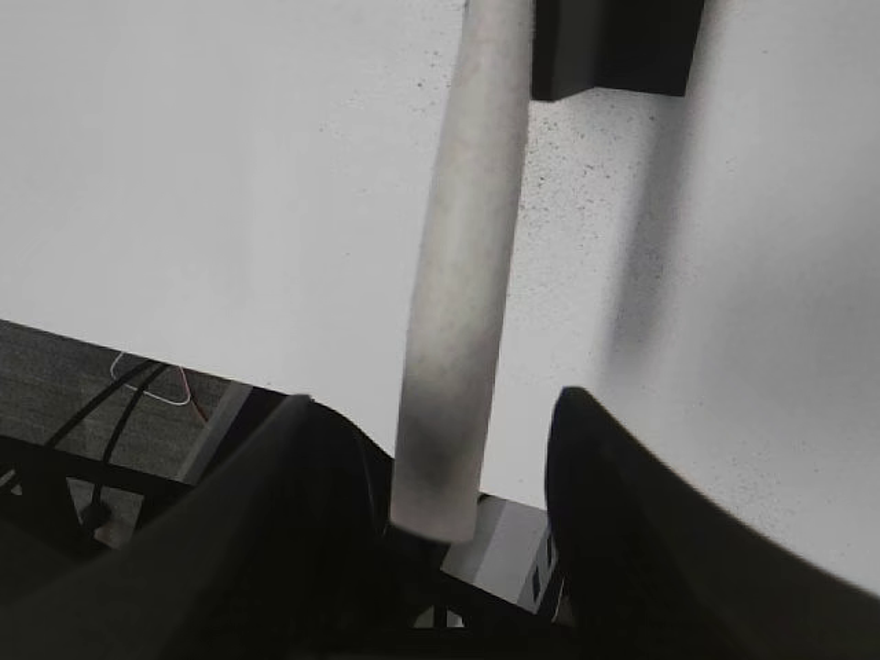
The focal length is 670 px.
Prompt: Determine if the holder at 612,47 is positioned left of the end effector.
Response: No

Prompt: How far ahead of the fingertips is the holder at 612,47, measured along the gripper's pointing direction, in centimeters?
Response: Roughly 15.0 centimeters ahead of the tips.

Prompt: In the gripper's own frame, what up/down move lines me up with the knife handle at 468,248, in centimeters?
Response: Go 3.2 centimeters up.

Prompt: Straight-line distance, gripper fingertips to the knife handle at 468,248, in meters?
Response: About 0.036 meters.

